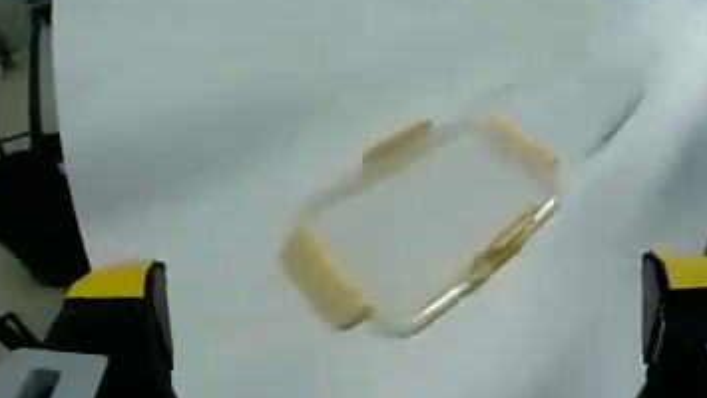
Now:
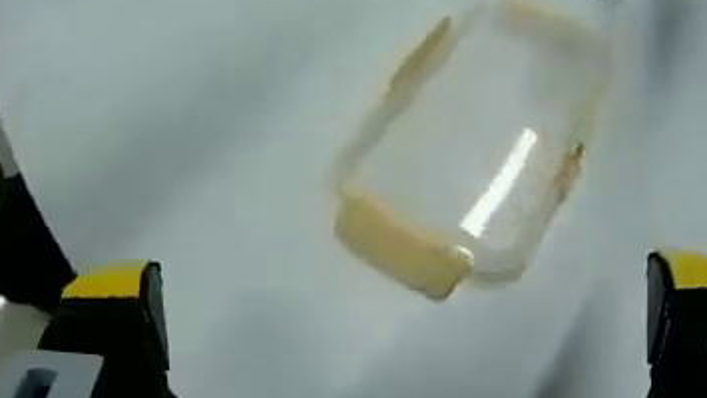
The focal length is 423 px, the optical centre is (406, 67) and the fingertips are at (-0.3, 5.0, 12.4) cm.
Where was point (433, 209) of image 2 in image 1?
[360, 263]
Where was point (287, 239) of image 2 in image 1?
[242, 249]
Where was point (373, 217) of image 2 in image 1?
[312, 254]
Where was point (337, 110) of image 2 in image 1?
[317, 169]
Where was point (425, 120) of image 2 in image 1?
[383, 198]
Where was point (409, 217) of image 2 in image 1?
[340, 263]
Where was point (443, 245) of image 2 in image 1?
[358, 291]
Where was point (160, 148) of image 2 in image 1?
[173, 157]
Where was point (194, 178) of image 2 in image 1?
[190, 185]
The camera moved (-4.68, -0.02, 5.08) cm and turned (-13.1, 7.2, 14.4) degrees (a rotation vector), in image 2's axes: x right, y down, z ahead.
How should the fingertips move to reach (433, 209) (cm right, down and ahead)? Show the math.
Same point in image 1: (360, 263)
Lens distortion: noticeable, but triangulation still works here
Corrected for the turn = (360, 263) rotated by (13.1, -7.2, -14.4) degrees = (347, 169)
Shift in x = 347 - 433 = -86 px
Pixels from centre = 347 - 406 = -59 px
Depth = (focal length * move right - pixels from centre * move ahead) / shift = (423 * (-4.68) - (-59) * 5.08) / (-86) = (-1979.64 - (-299.72)) / (-86) = -1679.92 / (-86) = 19.5 cm
Right of the camera ~ 1.3 cm
Down from the camera ~ 6.9 cm
From the fingertips = (right, down, depth) - fingertips = (1.3, 6.9, 19.5) - (-0.3, 5.0, 12.4) = (1.6, 1.9, 7.1) cm
Between the fingers? no
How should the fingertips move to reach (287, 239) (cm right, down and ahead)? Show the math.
Same point in image 1: (242, 249)
Lens distortion: too large to triangulate
Depth ~ 18.7 cm
Right of the camera ~ -5.8 cm
Down from the camera ~ 8.4 cm
From the fingertips = (right, down, depth) - fingertips = (-5.8, 8.4, 18.7) - (-0.3, 5.0, 12.4) = (-5.5, 3.4, 6.3) cm
Between the fingers? no
